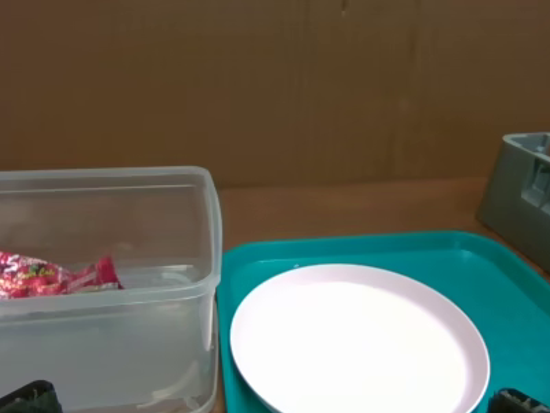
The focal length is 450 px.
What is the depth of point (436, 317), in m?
0.365
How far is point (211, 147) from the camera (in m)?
0.591
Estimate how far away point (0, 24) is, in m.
0.481
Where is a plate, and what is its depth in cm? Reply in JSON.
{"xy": [361, 350], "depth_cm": 34.0}
